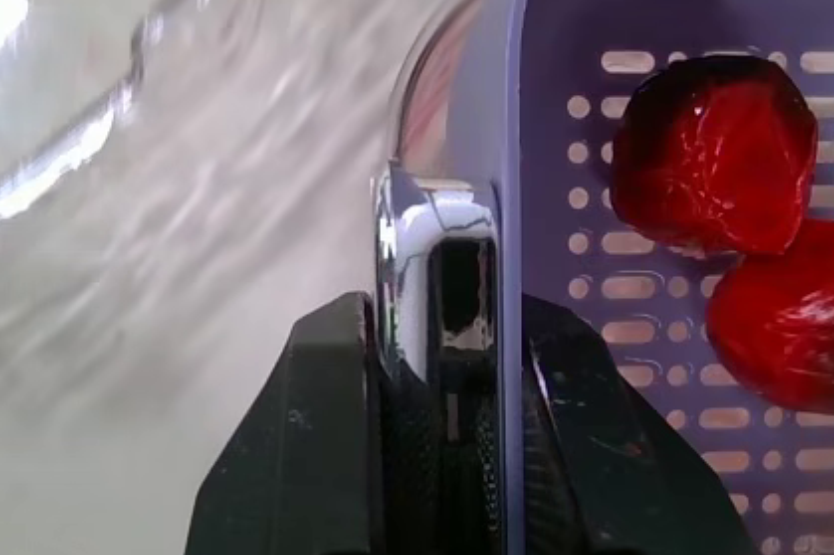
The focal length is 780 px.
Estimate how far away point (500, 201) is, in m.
0.071
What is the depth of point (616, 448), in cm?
6.2
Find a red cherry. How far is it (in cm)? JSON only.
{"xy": [727, 170], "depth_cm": 11.8}
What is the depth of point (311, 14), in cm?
21.3
